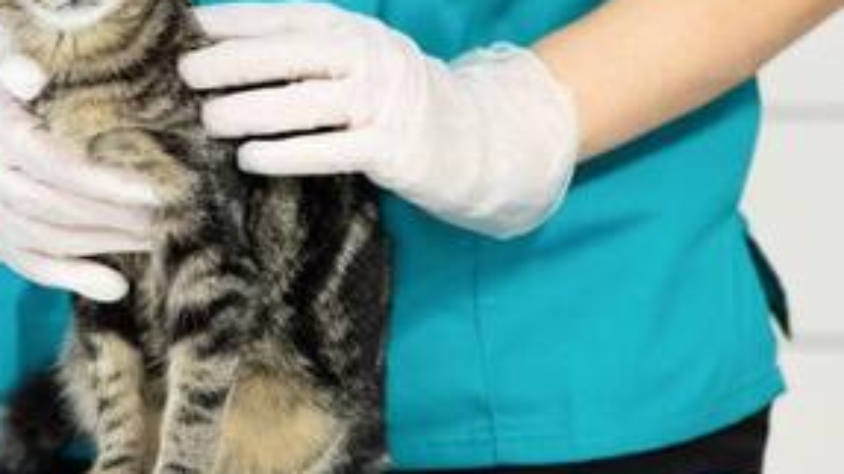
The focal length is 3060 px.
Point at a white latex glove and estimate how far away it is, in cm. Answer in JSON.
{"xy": [389, 113], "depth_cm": 142.9}
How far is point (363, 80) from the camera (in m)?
1.428
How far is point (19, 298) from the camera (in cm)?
162.6
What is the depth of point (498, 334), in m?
1.544
